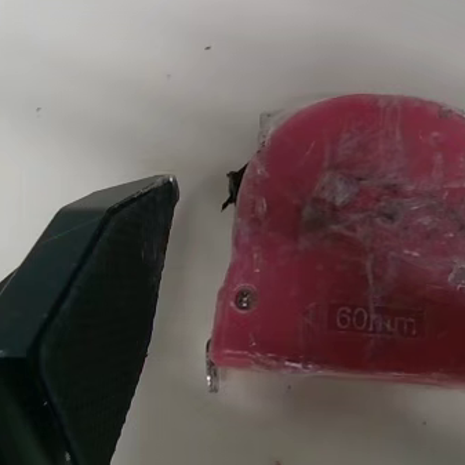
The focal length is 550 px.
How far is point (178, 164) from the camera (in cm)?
11.5
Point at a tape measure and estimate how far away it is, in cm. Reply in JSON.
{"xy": [374, 251], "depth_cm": 9.3}
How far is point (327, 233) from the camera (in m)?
0.095
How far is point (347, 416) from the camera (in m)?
0.092
